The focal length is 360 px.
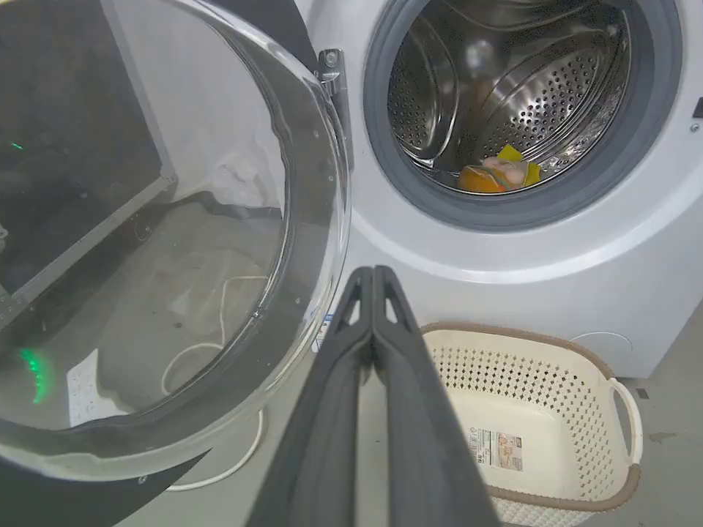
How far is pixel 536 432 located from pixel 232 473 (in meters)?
0.495

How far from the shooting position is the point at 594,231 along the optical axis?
45.2 cm

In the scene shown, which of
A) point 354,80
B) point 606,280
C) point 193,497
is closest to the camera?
point 354,80

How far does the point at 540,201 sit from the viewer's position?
0.459m

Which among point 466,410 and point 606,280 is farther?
point 466,410

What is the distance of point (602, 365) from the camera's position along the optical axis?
47.8 cm

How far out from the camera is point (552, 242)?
47.5cm

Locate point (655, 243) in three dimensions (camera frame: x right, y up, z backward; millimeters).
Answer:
(393, 25, -424)

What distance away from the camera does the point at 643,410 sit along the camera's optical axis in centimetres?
57.0

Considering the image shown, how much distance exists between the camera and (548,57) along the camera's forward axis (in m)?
0.646

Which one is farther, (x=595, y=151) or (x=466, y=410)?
(x=466, y=410)

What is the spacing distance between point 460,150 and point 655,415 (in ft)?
2.091

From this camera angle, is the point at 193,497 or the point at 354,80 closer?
the point at 354,80

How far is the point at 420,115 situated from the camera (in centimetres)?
76.7

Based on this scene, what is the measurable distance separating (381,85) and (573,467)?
60.0cm

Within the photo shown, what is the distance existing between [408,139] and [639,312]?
54.9 centimetres

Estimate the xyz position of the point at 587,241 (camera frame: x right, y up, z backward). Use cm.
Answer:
(32.2, 3.0, -46.1)

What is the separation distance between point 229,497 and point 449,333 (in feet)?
1.384

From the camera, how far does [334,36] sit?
0.386 metres

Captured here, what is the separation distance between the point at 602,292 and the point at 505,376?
0.688ft

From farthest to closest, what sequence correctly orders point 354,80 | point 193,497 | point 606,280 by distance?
point 193,497
point 606,280
point 354,80

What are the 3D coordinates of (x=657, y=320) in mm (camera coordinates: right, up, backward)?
(460, -87, -495)

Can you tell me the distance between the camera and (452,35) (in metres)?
0.665
